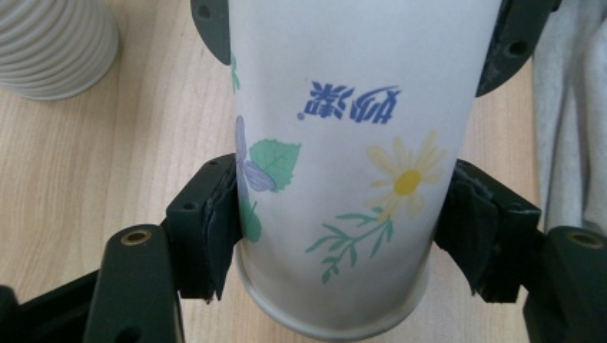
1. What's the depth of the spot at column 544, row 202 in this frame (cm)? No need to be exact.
18cm, roughly.
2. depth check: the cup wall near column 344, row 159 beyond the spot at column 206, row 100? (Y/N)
N
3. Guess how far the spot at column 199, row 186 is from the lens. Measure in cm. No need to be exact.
The spot at column 199, row 186 sits about 7cm away.
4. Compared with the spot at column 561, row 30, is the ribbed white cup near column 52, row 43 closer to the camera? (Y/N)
Y
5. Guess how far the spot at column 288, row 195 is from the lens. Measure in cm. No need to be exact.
That's 6cm.
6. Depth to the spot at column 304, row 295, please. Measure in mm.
It's about 71mm away.
